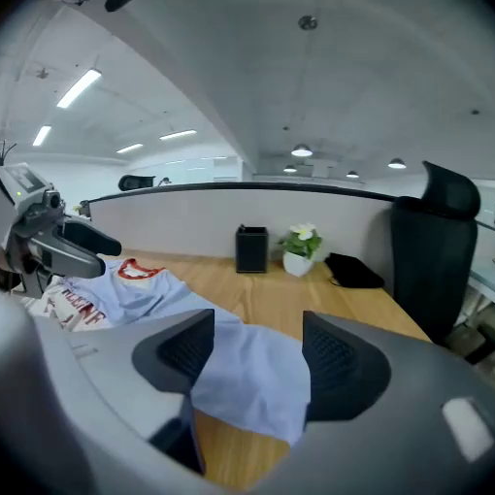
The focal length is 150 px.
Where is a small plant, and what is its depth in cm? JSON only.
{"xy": [303, 240], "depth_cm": 33.8}
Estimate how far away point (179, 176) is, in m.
4.78
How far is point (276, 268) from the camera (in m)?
0.44
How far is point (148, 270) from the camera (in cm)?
37.9
